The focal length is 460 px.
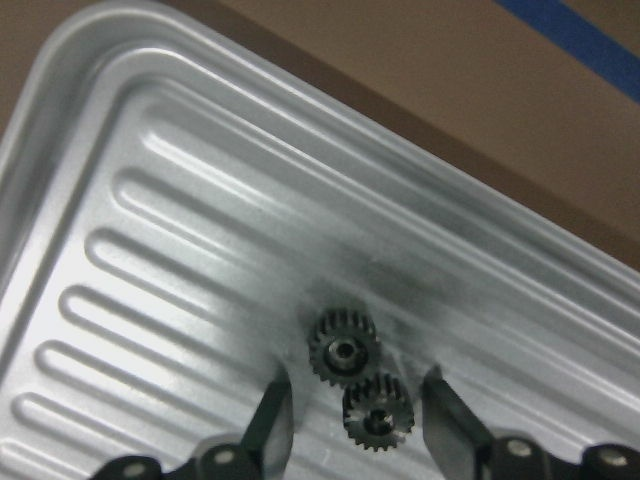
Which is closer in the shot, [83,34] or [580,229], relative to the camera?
[83,34]

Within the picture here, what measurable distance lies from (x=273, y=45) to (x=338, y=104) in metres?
0.028

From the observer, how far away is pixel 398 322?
14.6cm

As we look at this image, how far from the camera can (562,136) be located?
137 millimetres

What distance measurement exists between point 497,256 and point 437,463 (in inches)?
2.49

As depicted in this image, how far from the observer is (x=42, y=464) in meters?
0.155

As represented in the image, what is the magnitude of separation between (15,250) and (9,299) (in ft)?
0.053

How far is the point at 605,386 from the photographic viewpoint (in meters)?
0.149

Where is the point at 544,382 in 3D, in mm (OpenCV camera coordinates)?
(72, 45, 149)

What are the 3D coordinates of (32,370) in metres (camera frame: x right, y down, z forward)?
(-0.093, 0.041, 0.149)

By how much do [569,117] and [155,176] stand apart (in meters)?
0.124

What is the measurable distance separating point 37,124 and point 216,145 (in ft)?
0.160

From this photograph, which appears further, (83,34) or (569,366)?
(569,366)

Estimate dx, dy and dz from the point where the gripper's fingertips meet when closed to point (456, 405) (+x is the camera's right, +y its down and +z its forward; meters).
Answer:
(0.026, -0.011, -0.028)

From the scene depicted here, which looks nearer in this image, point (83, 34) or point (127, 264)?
point (83, 34)

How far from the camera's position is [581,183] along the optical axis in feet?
0.458

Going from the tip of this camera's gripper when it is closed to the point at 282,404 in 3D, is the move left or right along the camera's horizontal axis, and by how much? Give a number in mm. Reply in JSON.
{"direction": "left", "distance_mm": 24}

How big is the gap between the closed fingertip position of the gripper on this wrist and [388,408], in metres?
0.026

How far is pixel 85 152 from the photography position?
0.135 m

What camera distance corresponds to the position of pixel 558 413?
0.496 ft

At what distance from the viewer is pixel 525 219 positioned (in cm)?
13.8

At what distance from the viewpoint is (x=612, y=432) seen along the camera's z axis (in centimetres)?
15.2

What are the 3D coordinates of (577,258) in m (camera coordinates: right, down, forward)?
(0.077, 0.005, 0.140)

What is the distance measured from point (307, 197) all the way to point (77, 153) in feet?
0.224
